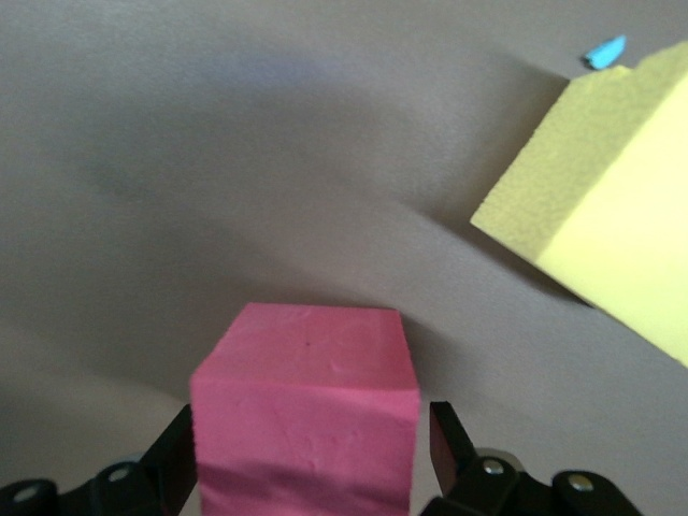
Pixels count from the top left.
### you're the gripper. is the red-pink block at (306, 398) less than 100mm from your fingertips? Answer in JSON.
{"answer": true}

